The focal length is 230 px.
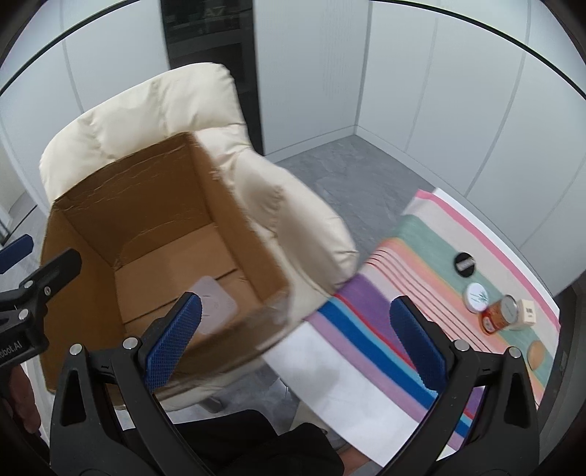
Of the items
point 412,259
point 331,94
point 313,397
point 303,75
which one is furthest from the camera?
point 331,94

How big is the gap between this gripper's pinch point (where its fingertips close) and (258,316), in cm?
4.5

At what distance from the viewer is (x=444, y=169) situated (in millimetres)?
1064

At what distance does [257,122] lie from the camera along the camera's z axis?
102.2 centimetres

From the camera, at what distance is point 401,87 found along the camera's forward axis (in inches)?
39.48

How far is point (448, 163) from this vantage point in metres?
1.013

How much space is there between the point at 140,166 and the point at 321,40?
3.596 feet

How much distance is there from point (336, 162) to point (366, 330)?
1155 millimetres

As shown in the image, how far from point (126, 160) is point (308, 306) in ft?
1.258

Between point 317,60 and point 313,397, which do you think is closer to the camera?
point 313,397

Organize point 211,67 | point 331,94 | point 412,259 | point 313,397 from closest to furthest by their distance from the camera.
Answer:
point 313,397 < point 412,259 < point 211,67 < point 331,94

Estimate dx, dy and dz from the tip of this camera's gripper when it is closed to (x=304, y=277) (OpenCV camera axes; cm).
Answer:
(1.7, 4.6, 26.4)

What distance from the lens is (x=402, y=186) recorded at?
117.6 centimetres

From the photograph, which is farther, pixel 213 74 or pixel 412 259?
pixel 213 74

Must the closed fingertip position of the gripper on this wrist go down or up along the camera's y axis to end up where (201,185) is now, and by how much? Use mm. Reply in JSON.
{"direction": "up", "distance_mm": 120}

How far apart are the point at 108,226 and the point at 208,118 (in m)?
0.304

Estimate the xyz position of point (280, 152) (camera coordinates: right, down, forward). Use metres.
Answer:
(-0.078, -0.459, 1.254)

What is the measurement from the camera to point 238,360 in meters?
0.256

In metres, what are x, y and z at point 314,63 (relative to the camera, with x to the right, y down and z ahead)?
(0.106, -0.869, 0.931)

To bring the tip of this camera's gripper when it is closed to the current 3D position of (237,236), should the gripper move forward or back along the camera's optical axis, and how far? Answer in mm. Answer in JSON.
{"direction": "forward", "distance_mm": 132}

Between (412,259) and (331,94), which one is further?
(331,94)

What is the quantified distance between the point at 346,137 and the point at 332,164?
0.367m

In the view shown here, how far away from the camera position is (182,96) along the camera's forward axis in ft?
1.269

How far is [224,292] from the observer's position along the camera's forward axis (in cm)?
33.5

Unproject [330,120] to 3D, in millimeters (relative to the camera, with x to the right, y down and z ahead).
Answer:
(230, -702, 1296)

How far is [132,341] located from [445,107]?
135.3 centimetres

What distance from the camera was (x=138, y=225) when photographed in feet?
1.175
